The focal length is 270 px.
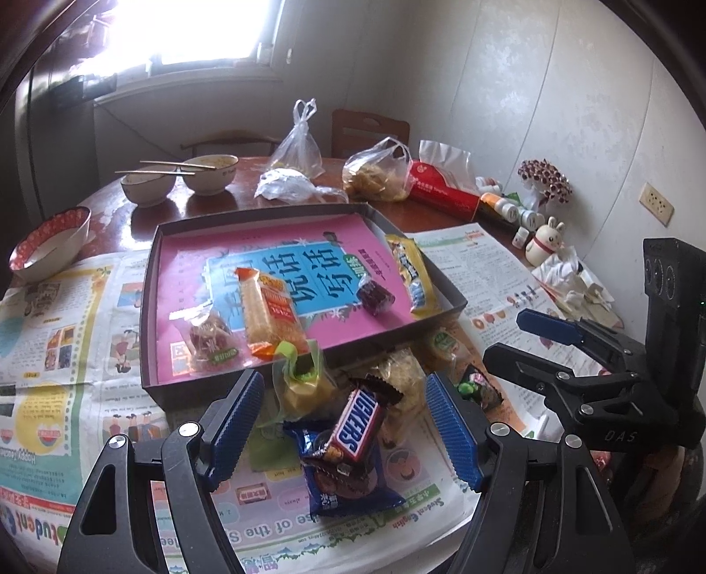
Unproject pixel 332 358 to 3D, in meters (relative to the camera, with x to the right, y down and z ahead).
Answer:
(-0.012, 0.043, 0.207)

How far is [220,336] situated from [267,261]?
0.450 feet

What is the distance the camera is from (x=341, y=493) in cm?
13.3

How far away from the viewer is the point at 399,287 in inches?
12.14

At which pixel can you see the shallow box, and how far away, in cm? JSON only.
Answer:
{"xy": [152, 283], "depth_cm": 22.1}

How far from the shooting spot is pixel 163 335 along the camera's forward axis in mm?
198

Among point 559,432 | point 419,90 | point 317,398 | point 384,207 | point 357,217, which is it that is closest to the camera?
point 317,398

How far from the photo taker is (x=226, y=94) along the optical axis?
87.6cm

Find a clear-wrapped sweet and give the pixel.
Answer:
(212, 338)

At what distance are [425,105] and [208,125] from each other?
1.032m

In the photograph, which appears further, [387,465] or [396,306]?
[396,306]

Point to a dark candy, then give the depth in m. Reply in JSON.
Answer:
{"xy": [375, 296], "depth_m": 0.257}

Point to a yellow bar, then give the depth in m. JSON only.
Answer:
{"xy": [413, 276], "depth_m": 0.283}

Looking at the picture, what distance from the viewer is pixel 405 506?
0.493 feet

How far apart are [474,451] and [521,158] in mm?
1048

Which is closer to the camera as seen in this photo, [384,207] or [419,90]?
[384,207]

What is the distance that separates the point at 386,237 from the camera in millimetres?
322

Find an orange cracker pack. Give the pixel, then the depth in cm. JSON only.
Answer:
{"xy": [272, 311], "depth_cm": 20.6}

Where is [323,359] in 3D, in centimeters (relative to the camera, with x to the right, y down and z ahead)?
(-1.7, 3.9, 18.6)

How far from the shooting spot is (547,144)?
61.9cm

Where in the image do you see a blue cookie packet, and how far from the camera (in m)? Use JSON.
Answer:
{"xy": [349, 479], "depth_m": 0.136}

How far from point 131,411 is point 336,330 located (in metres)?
0.195

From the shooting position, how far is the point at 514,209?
527 mm
